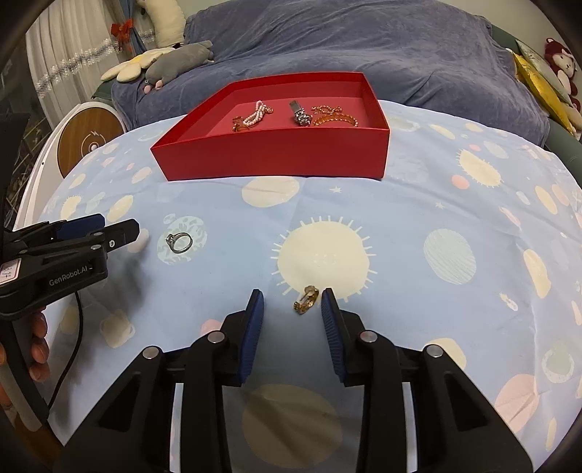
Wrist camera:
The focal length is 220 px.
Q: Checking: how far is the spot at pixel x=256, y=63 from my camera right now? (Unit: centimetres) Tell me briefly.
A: The z-distance from the camera to the spot at pixel x=256, y=63 is 74.0 centimetres.
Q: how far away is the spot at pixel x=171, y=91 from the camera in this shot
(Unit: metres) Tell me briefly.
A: The depth of the spot at pixel x=171, y=91 is 0.783 metres.
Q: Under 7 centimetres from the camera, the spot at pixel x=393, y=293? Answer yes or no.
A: no
